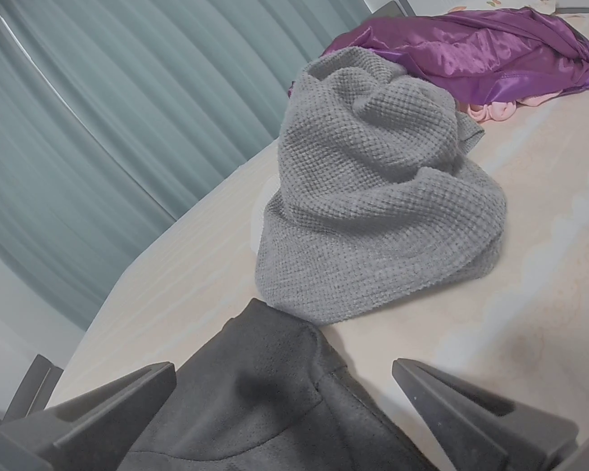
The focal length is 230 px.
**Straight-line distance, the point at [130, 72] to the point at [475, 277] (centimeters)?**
158.0 cm

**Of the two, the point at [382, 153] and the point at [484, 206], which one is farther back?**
the point at [382, 153]

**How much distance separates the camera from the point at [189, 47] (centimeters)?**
96.2 cm

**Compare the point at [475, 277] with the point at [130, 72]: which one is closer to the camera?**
the point at [475, 277]

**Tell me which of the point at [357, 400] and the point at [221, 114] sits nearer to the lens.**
the point at [357, 400]

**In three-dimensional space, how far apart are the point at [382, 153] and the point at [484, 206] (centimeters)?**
5.4 cm

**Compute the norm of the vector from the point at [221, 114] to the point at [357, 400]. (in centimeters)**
137.2 cm

